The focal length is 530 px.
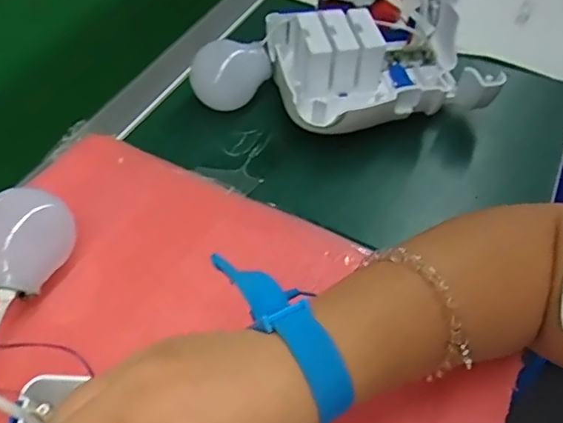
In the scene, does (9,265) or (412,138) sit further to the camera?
(412,138)

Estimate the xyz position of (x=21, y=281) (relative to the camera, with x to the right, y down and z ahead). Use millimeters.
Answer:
(-162, 44, 327)

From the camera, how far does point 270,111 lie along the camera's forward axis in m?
0.48

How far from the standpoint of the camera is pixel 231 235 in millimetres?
393

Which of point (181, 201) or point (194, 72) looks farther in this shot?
point (194, 72)

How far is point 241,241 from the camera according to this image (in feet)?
1.28

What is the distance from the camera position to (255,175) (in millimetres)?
442

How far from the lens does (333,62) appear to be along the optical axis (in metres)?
0.45

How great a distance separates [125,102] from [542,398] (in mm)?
466

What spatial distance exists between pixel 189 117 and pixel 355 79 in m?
0.15

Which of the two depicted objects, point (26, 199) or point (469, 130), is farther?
point (469, 130)

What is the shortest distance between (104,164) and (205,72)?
0.12m

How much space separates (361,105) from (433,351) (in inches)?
9.59

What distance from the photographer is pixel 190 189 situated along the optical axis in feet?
1.36

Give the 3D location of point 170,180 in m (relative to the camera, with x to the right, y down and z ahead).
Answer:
(-0.089, -0.025, 0.421)

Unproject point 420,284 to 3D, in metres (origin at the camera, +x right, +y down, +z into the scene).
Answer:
(0.069, 0.037, 0.265)

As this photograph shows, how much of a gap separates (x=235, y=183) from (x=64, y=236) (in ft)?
0.47

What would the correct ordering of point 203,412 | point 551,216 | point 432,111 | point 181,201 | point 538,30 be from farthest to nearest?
point 538,30 → point 432,111 → point 181,201 → point 551,216 → point 203,412

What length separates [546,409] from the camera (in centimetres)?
44.8

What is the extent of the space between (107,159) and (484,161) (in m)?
0.35

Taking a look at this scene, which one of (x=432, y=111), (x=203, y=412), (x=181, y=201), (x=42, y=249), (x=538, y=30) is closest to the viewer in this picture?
(x=203, y=412)

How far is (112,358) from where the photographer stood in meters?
0.33

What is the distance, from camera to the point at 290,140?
0.48 meters
